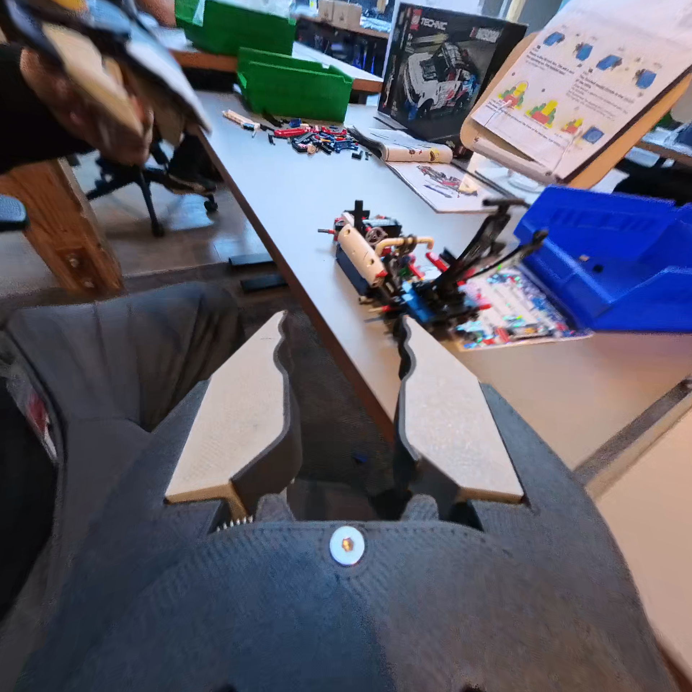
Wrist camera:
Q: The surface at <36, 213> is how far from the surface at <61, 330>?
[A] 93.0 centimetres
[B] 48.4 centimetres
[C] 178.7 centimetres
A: [A] 93.0 centimetres
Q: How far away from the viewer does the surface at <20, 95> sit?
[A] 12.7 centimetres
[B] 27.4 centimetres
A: [B] 27.4 centimetres
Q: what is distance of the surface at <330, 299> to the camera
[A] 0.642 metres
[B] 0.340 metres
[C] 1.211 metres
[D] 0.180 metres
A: [B] 0.340 metres
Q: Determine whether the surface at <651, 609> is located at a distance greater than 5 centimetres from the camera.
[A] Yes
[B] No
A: [A] Yes
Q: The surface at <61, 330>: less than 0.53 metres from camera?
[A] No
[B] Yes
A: [B] Yes
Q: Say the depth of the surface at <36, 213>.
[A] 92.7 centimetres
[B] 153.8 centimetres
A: [A] 92.7 centimetres
